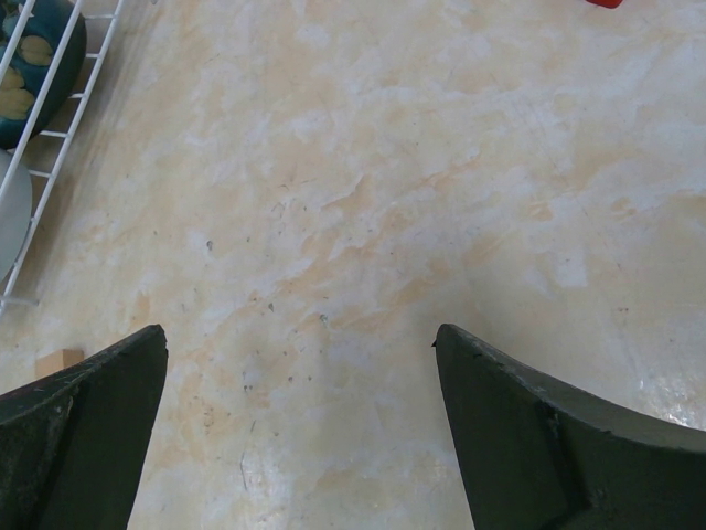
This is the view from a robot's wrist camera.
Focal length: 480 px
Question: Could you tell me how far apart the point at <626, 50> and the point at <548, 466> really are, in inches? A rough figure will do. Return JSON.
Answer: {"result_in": 8}

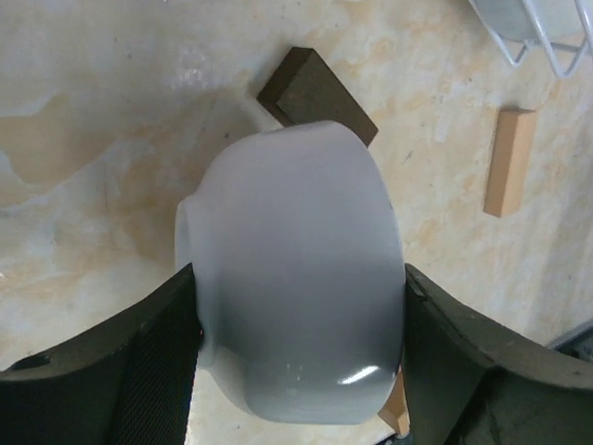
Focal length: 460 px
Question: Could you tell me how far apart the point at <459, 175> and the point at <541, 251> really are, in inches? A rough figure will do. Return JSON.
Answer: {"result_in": 7}

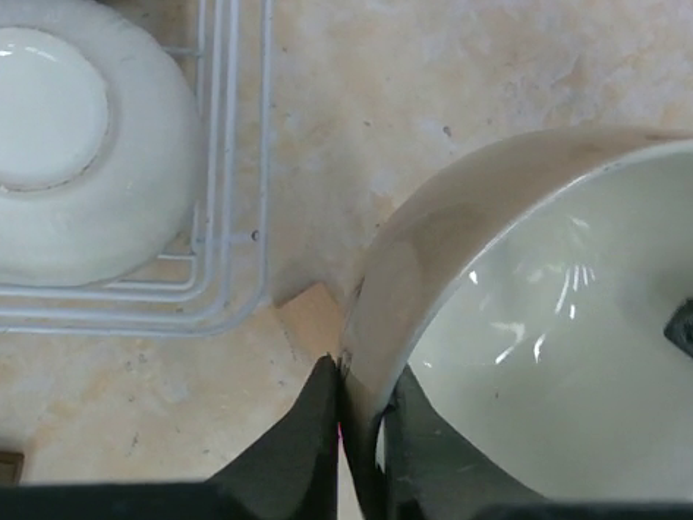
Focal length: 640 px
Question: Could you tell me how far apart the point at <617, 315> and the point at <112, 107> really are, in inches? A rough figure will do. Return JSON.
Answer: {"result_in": 7}

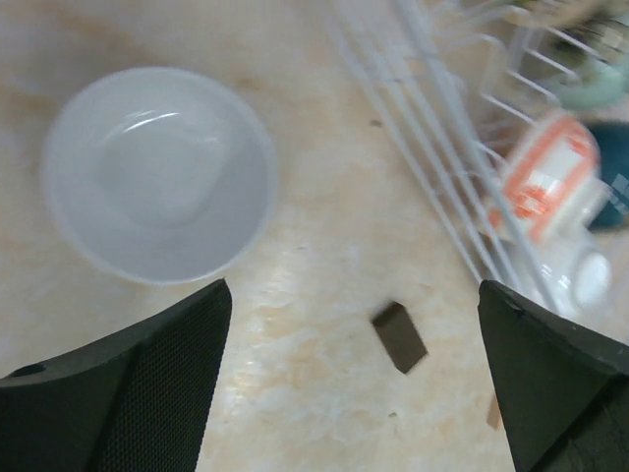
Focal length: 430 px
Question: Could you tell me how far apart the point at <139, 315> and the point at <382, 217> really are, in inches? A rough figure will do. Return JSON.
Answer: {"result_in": 8}

